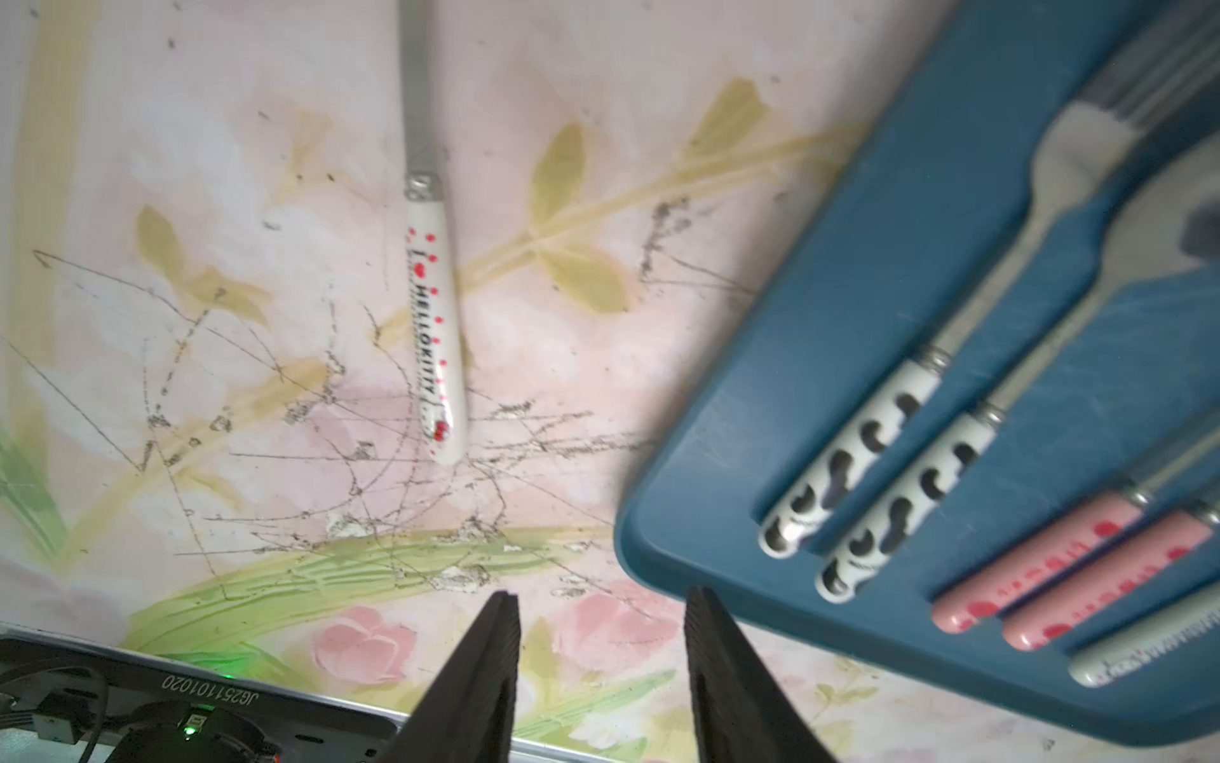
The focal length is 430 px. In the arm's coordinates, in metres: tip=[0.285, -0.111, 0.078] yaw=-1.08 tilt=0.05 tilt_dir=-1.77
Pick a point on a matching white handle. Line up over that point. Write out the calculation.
Matching white handle: at (429, 261)
Where the gripper would land: (597, 429)
Gap right in the image ~ -0.044 m
Gap up in the image ~ 0.061 m
Image right, in the arm's axes = (cos(yaw), sin(yaw)) = (cos(-1.08), sin(-1.08)) = (0.471, -0.882)
Image up, in the arm's axes = (-sin(yaw), cos(yaw)) = (0.882, 0.471)
Move = gap right * image right + gap up * image up = -0.044 * (0.471, -0.882) + 0.061 * (0.882, 0.471) = (0.033, 0.068) m
Goal = tip + move = (0.285, -0.111) + (0.033, 0.068) = (0.318, -0.043) m
Distance to move = sqrt(0.033**2 + 0.068**2) = 0.076 m
Lined up to begin with (within 0.02 m)? 0.076 >= 0.02, so no
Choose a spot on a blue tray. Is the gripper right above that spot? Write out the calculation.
Blue tray: at (917, 218)
Where the gripper would land: (597, 429)
Gap right in the image ~ 0.086 m
Gap up in the image ~ 0.069 m
Image right, in the arm's axes = (cos(yaw), sin(yaw)) = (cos(-1.08), sin(-1.08)) = (0.471, -0.882)
Image up, in the arm's axes = (-sin(yaw), cos(yaw)) = (0.882, 0.471)
Move = gap right * image right + gap up * image up = 0.086 * (0.471, -0.882) + 0.069 * (0.882, 0.471) = (0.101, -0.043) m
Goal = tip + move = (0.285, -0.111) + (0.101, -0.043) = (0.386, -0.154) m
Distance to move = sqrt(0.101**2 + (-0.043)**2) = 0.110 m
Lined up (within 0.02 m)? 0.110 >= 0.02, so no
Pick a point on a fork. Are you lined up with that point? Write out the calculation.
Fork: at (1095, 117)
Where the gripper would land: (597, 429)
Gap right in the image ~ 0.117 m
Gap up in the image ~ 0.090 m
Image right, in the arm's axes = (cos(yaw), sin(yaw)) = (cos(-1.08), sin(-1.08)) = (0.471, -0.882)
Image up, in the arm's axes = (-sin(yaw), cos(yaw)) = (0.882, 0.471)
Move = gap right * image right + gap up * image up = 0.117 * (0.471, -0.882) + 0.090 * (0.882, 0.471) = (0.134, -0.061) m
Goal = tip + move = (0.285, -0.111) + (0.134, -0.061) = (0.419, -0.172) m
Distance to move = sqrt(0.134**2 + (-0.061)**2) = 0.147 m
Lined up (within 0.02 m)? 0.147 >= 0.02, so no
